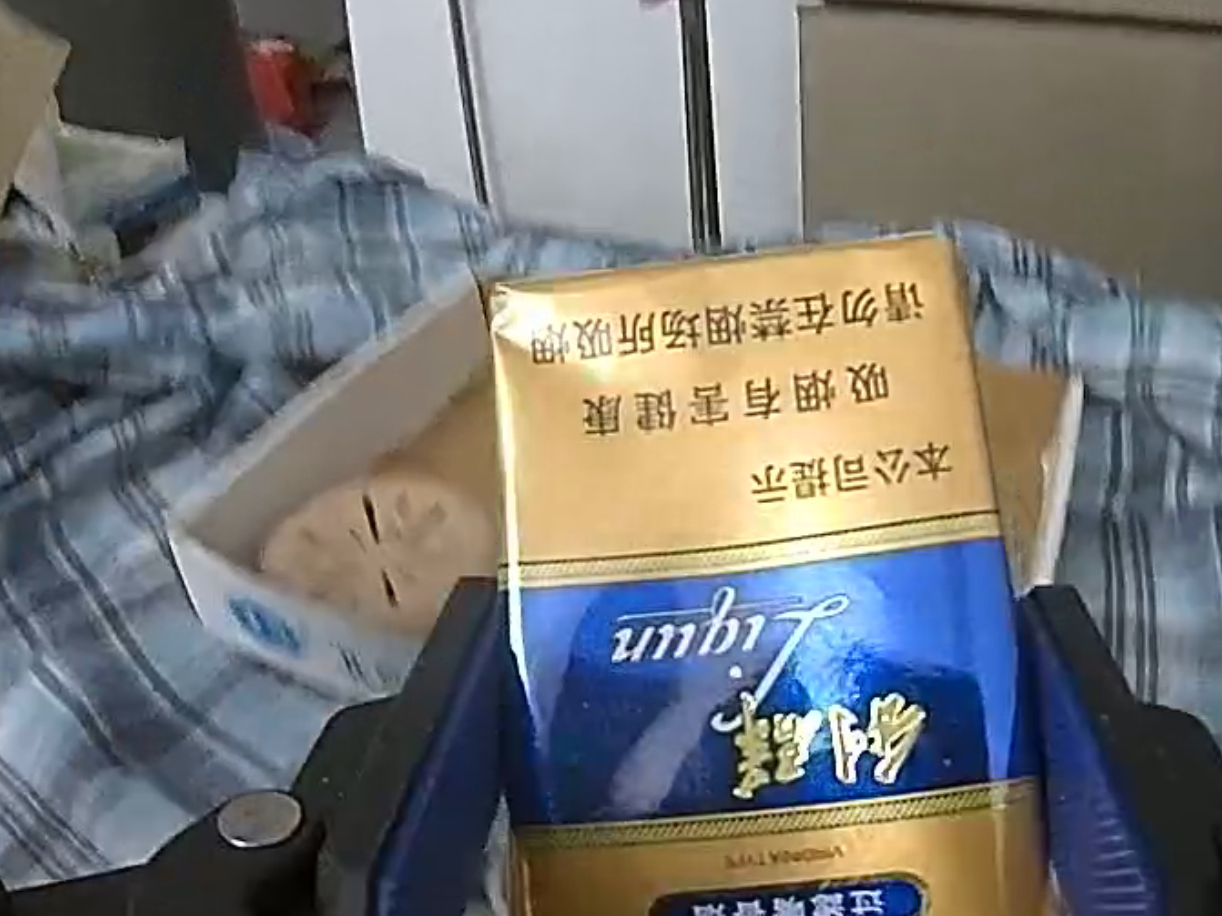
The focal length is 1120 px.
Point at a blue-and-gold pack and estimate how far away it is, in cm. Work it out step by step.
Pixel: (773, 758)
Opposite edges: (520, 686), (1013, 639)
Span in pixels = √((1013 - 520)² + (686 - 639)²) = 495 px
True span ≈ 4.9 cm
Depth = focal length × true span / span in pixels = 1120 × 4.9 / 495 = 11.1 cm
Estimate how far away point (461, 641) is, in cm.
10.0
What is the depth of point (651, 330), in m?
0.120
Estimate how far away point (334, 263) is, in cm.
51.7
